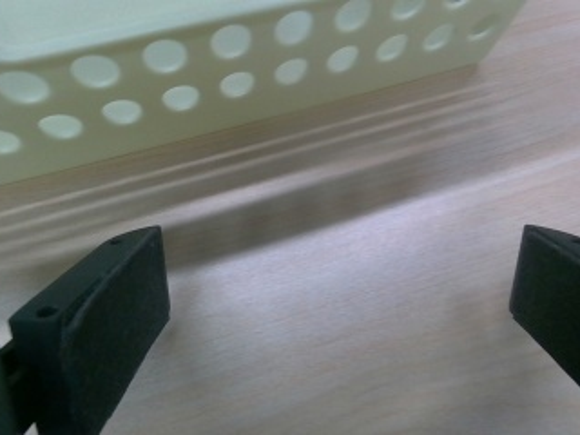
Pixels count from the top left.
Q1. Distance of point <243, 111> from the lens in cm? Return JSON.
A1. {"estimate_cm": 11.6}

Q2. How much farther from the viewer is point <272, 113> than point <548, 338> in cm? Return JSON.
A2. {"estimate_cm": 4.2}

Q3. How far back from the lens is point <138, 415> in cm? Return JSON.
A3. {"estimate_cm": 9.8}

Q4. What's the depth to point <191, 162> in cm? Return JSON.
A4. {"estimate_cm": 12.2}

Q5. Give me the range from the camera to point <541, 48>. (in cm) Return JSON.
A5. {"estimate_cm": 14.3}

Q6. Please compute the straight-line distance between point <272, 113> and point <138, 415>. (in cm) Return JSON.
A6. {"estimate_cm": 9.1}

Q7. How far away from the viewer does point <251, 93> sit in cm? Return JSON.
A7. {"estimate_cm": 10.9}

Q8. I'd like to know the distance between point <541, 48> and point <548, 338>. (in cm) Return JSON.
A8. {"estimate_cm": 11.6}

